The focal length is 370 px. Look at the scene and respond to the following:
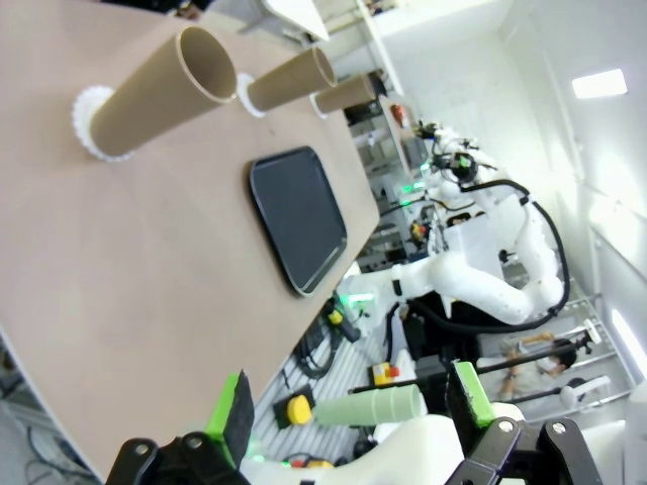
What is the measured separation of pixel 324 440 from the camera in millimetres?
858

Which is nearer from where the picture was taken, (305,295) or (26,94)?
(26,94)

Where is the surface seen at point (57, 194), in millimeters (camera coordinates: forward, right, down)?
(286, -259, -50)

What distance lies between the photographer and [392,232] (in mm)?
3149

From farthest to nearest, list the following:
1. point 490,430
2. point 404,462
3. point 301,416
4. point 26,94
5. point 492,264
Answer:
1. point 492,264
2. point 301,416
3. point 404,462
4. point 26,94
5. point 490,430

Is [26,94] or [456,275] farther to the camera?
[456,275]

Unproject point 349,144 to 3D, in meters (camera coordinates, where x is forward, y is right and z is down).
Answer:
(1.203, 0.078, -0.341)

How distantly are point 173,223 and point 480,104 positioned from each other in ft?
15.889

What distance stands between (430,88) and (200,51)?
15.649 ft

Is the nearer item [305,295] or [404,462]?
[404,462]

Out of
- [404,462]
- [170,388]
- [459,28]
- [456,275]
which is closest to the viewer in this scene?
[170,388]

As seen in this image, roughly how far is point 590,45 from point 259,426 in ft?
11.884

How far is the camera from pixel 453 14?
3.186 metres

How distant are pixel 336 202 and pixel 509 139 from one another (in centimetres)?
440.6

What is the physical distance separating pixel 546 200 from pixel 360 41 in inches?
127.45

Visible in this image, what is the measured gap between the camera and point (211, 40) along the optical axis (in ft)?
1.035

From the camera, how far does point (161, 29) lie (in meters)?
0.465

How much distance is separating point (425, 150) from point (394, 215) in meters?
0.585

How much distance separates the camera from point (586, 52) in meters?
2.378

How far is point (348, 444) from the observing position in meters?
0.955

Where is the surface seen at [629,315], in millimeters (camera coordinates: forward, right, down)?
(2915, 3224, 733)

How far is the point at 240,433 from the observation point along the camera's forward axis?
109 mm

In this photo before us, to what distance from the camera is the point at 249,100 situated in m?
0.669
